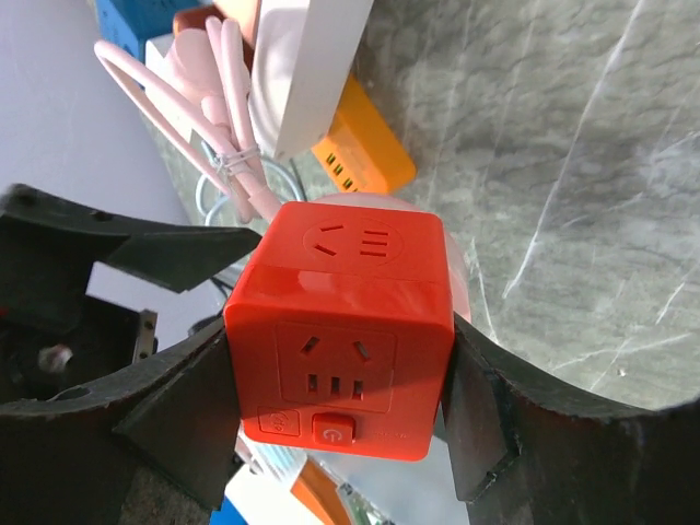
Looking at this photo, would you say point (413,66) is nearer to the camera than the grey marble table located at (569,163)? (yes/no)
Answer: No.
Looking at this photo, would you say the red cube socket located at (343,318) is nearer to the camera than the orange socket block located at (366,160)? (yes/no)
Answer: Yes.
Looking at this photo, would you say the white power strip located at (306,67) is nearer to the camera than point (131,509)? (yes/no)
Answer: No.
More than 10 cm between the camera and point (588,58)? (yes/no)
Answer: Yes.
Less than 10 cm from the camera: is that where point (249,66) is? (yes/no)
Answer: No.
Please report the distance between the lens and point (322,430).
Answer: Estimated at 12.5 cm.
